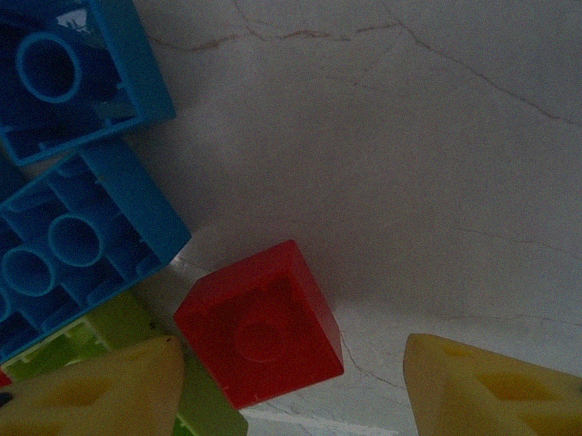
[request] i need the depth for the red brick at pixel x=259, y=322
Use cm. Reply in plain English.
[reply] Somewhere near 8.6 centimeters.
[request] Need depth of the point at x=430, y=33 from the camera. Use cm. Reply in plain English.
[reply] Depth: 8.4 centimeters.
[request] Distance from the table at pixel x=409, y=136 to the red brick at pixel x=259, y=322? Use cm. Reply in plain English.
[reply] Best guess: 6.0 centimeters.
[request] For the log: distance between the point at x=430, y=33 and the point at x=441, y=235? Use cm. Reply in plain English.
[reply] Around 5.2 centimeters, point to point.
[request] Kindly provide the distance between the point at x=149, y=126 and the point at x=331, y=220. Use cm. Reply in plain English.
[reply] Just about 5.3 centimeters.
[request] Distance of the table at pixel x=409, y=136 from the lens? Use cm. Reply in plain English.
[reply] The table at pixel x=409, y=136 sits about 9.2 centimeters away.
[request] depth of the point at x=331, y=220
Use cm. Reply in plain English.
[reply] Its depth is about 10.0 centimeters.
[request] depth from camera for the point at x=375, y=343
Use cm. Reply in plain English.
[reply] Estimated at 11.2 centimeters.
